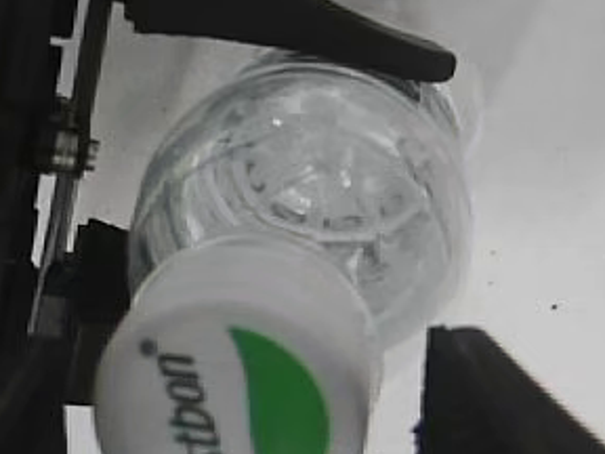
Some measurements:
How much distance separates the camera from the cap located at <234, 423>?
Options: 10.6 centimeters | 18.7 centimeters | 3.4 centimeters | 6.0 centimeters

10.6 centimeters

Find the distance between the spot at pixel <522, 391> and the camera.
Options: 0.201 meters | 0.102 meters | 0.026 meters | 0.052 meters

0.102 meters

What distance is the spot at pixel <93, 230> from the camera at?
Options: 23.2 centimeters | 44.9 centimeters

23.2 centimeters

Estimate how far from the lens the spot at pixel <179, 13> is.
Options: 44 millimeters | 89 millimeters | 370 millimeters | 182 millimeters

182 millimeters

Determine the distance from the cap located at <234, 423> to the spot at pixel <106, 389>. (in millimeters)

14 millimeters

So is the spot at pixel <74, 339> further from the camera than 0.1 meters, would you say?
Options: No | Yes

Yes

